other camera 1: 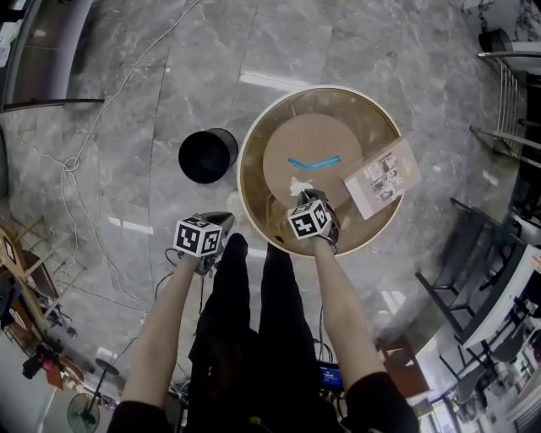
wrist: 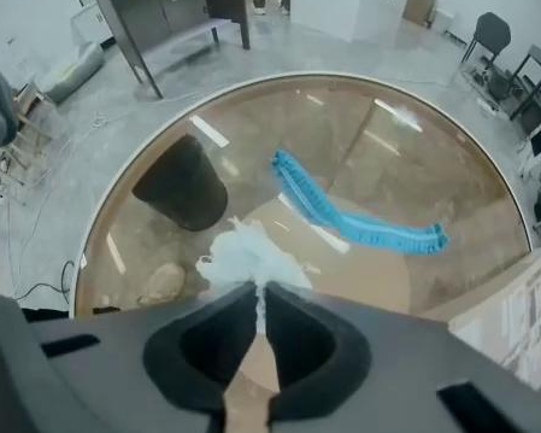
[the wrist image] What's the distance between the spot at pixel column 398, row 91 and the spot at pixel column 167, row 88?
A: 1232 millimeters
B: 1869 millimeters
A

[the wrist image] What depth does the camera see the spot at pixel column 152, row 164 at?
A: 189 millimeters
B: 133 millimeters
A

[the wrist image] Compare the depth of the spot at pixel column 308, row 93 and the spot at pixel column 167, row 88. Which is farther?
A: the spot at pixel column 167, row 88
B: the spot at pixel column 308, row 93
A

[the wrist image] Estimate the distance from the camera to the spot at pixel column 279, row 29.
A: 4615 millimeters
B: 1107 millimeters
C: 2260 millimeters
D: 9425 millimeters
B

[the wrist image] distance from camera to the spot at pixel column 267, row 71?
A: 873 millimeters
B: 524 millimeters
A

